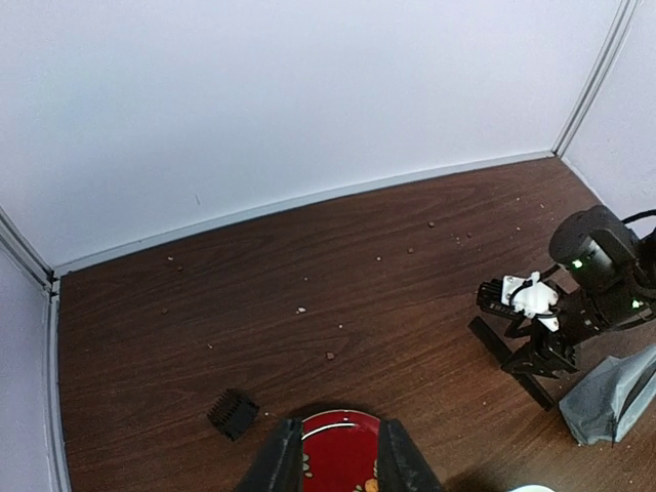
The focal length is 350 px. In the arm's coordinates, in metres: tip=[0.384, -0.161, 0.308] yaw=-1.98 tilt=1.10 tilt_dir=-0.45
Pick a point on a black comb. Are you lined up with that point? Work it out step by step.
Black comb: pixel (233, 414)
Where the gripper would land if lowered straight down: (318, 474)
Gap right in the picture ≈ -0.097 m
Gap up in the picture ≈ 0.060 m
Picture right, in the arm's axes = (cos(yaw), sin(yaw)) = (cos(-1.98), sin(-1.98)) = (-0.398, -0.917)
Picture up, in the arm's axes = (-sin(yaw), cos(yaw)) = (0.917, -0.398)
Move = gap right × picture right + gap up × picture up = -0.097 × (-0.398, -0.917) + 0.060 × (0.917, -0.398) = (0.094, 0.065) m
Target = tip + move = (0.384, -0.161) + (0.094, 0.065) = (0.478, -0.096) m
Length of the move = √(0.094² + 0.065²) = 0.114 m
Lined up (within 0.02 m)? 0.114 ≥ 0.02, so no
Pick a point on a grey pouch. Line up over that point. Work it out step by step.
Grey pouch: pixel (602, 407)
Where the gripper would land if lowered straight down: (318, 474)
Gap right in the picture ≈ 0.332 m
Gap up in the picture ≈ 0.033 m
Picture right, in the arm's axes = (cos(yaw), sin(yaw)) = (cos(-1.98), sin(-1.98)) = (-0.398, -0.917)
Picture up, in the arm's axes = (-sin(yaw), cos(yaw)) = (0.917, -0.398)
Move = gap right × picture right + gap up × picture up = 0.332 × (-0.398, -0.917) + 0.033 × (0.917, -0.398) = (-0.102, -0.318) m
Target = tip + move = (0.384, -0.161) + (-0.102, -0.318) = (0.282, -0.479) m
Length of the move = √((-0.102)² + (-0.318)²) = 0.334 m
Lined up before the move (within 0.02 m)? 0.334 ≥ 0.02, so no
